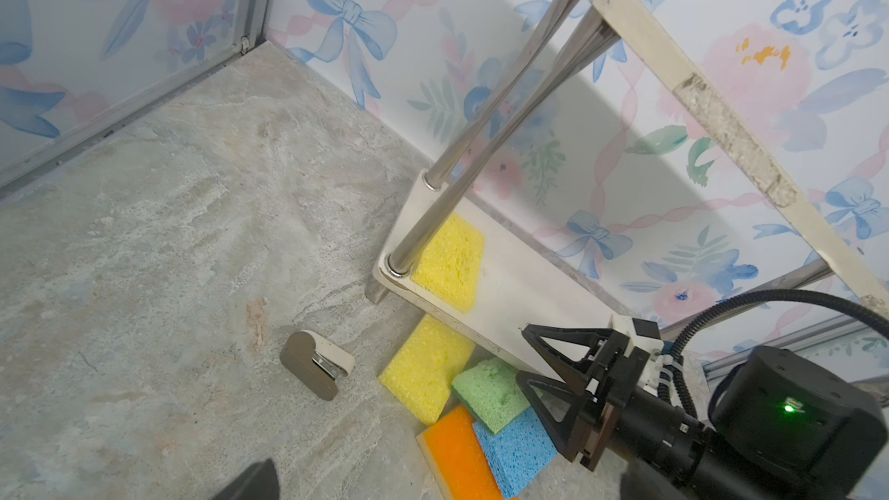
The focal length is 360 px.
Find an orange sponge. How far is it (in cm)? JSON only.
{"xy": [451, 447], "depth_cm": 37.2}
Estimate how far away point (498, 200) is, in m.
0.713
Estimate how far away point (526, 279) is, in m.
0.514
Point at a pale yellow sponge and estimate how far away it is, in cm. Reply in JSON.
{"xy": [447, 270], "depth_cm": 40.6}
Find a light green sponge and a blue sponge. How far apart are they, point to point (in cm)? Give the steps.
Light green sponge: pixel (486, 387), depth ≈ 40.7 cm
Blue sponge: pixel (518, 451), depth ≈ 40.2 cm
Difference in the image plane ≈ 7.5 cm
Depth difference = 40.7 − 40.2 = 0.5 cm
Total distance = √(difference in the image plane² + depth difference²) = √(7.5² + 0.5²) = 7.5 cm
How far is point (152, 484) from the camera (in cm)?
25.2
